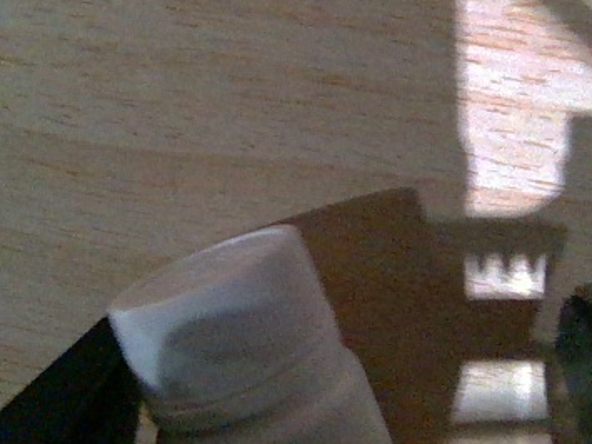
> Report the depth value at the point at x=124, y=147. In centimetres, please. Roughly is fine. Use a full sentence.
Seen from the camera, the point at x=124, y=147 lies at a depth of 10 centimetres.
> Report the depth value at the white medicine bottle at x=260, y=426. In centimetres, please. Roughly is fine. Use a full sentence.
Seen from the camera, the white medicine bottle at x=260, y=426 lies at a depth of 8 centimetres.
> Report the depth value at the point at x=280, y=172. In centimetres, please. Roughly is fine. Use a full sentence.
Seen from the camera, the point at x=280, y=172 lies at a depth of 10 centimetres.
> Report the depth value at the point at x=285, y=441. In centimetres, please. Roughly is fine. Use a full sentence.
Seen from the camera, the point at x=285, y=441 lies at a depth of 8 centimetres.
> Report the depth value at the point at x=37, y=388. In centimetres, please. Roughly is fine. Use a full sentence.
Seen from the camera, the point at x=37, y=388 lies at a depth of 8 centimetres.
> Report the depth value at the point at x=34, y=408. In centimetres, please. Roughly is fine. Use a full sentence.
Seen from the camera, the point at x=34, y=408 lies at a depth of 8 centimetres.
